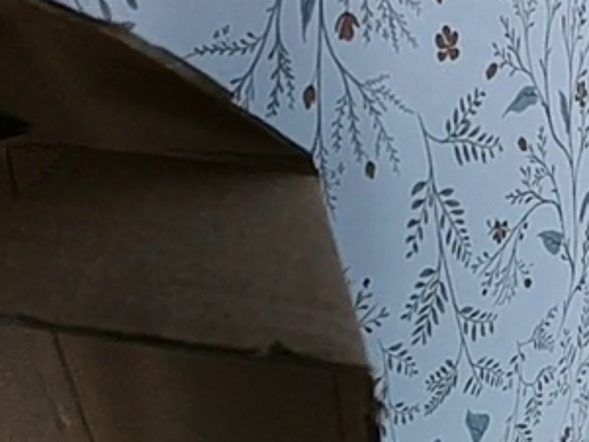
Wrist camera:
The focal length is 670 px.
Please compare the surface at x=239, y=192 and the surface at x=390, y=214 and say which is nearer to the camera.
Answer: The surface at x=239, y=192
which is deeper the surface at x=79, y=415 or the surface at x=558, y=176
Answer: The surface at x=558, y=176
For the log: distance between the surface at x=390, y=214 and the surface at x=474, y=298? [millimeters]
Answer: 87 mm
Between the surface at x=343, y=63 and the surface at x=458, y=372, which is further from where the shot was taken?
Answer: The surface at x=458, y=372
Depth of the surface at x=474, y=298 from the viewer? [millimeters]
Answer: 334 mm
